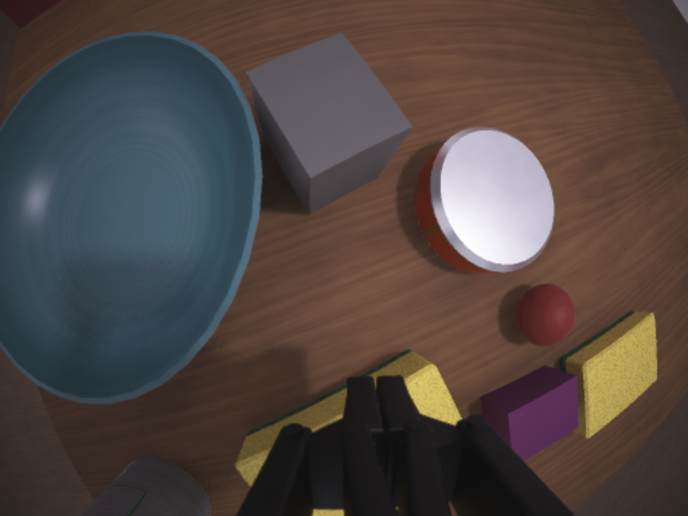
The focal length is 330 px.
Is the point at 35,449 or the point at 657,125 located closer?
the point at 657,125

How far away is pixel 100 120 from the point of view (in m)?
0.162

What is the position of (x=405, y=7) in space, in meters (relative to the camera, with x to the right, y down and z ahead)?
(0.049, -0.199, 0.208)

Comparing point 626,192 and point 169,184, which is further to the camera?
point 626,192

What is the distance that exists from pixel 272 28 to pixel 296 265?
17.1cm

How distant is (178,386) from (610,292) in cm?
32.6

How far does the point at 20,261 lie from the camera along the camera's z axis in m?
0.140

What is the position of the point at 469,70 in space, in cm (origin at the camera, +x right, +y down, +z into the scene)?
(9.4, -14.1, 20.9)

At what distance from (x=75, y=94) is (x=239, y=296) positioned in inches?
6.75

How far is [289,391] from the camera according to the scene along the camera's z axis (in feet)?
0.591

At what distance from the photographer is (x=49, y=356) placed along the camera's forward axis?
0.415 ft

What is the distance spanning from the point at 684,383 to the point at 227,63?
561 millimetres

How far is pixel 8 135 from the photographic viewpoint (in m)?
0.120

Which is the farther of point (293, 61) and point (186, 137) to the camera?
point (186, 137)

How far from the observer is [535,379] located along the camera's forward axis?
0.605 ft

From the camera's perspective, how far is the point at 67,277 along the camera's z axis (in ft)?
0.527

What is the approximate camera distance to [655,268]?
221 millimetres
